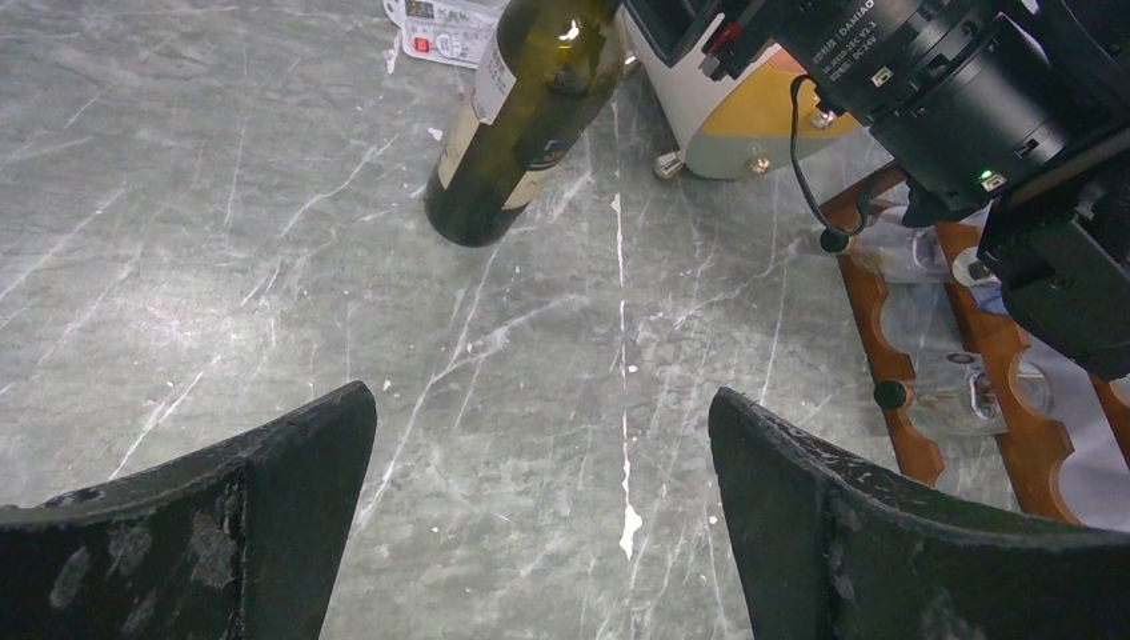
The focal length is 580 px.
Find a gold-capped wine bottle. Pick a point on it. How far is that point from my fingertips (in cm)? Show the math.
Where the fingertips would meet: at (539, 391), depth ≈ 14.9 cm
Gold-capped wine bottle: at (547, 79), depth ≈ 30.5 cm
Ahead = object depth − fingertip depth = 30.5 − 14.9 = 15.6 cm
Right of the fingertips ≈ -0.3 cm
Down from the fingertips ≈ -14.7 cm
Distance = √(ahead² + right² + down²) = √(15.6² + (-0.3)² + (-14.7)²) = 21.4 cm
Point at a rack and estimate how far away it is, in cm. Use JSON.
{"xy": [1033, 446], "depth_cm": 50.2}
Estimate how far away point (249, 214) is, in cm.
39.3
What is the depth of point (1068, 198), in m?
0.209
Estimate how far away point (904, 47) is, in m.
0.207
